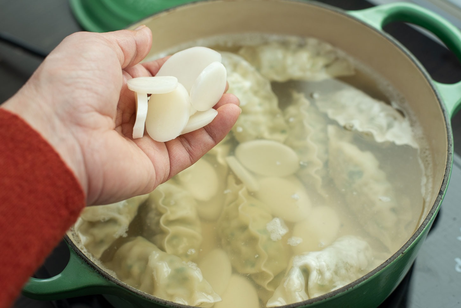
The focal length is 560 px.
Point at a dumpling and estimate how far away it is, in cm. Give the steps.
Position in the image: (366, 190)
Edge pixels: (328, 127), (399, 246)
Span in pixels = sqrt((399 - 328)^2 + (246 - 127)^2) = 139 px
Physical span ≈ 9.4 cm
Distance = focal length * physical span / span in pixels = 560 * 9.4 / 139 = 37.9 cm
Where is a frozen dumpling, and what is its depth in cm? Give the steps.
Position in the image: (250, 237)
Edge pixels: (229, 176), (273, 288)
Span in pixels = sqrt((273 - 229)^2 + (288 - 176)^2) = 120 px
Physical span ≈ 7.8 cm
Distance = focal length * physical span / span in pixels = 560 * 7.8 / 120 = 36.4 cm
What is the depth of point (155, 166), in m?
0.326
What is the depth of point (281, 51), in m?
0.465
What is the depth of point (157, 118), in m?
0.332
